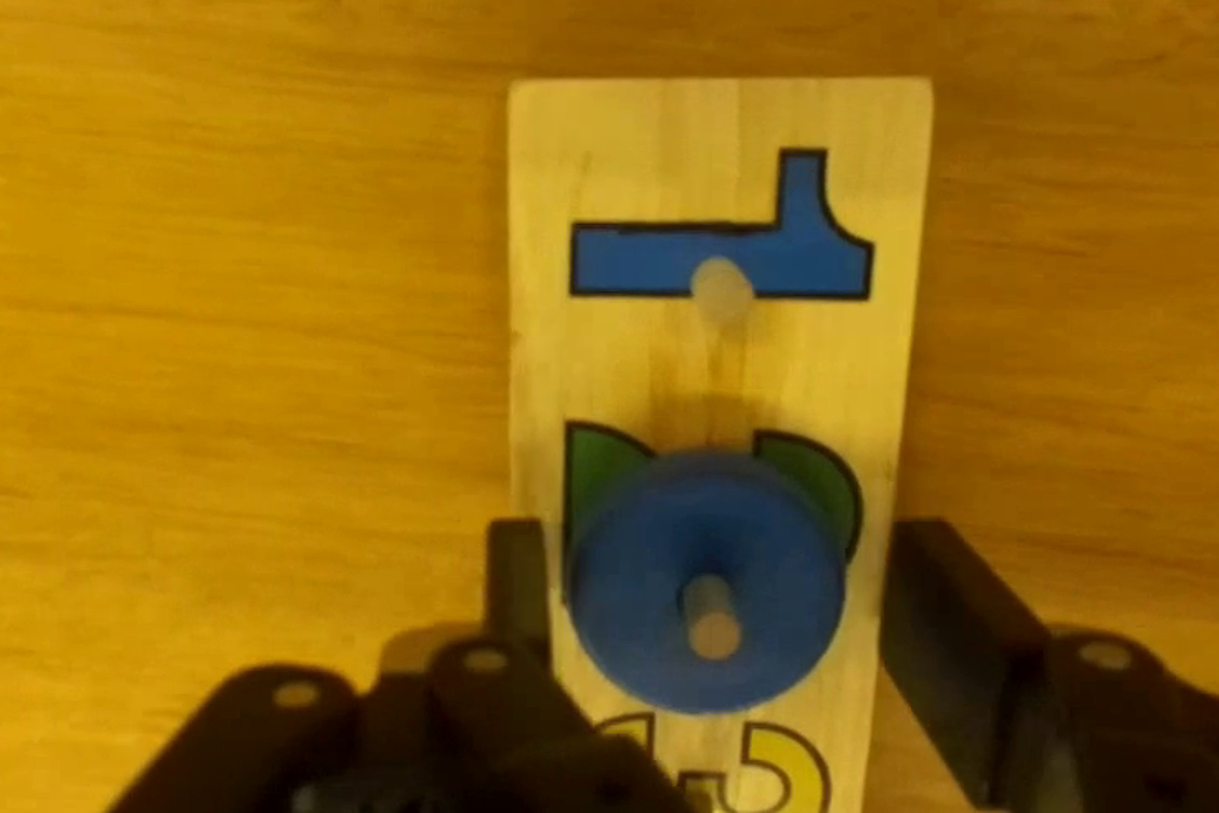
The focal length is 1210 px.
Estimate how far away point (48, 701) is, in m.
0.205
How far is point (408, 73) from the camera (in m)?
0.168
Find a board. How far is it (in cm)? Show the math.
Position in the image: (671, 171)
Edges: (512, 469), (895, 469)
Apparent size = 895 - 512 = 383 px
Actual size ≈ 5.5 cm
Distance from the camera = focal length · actual size / apparent size = 1210 · 5.5 / 383 = 17.4 cm
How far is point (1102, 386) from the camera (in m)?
0.176
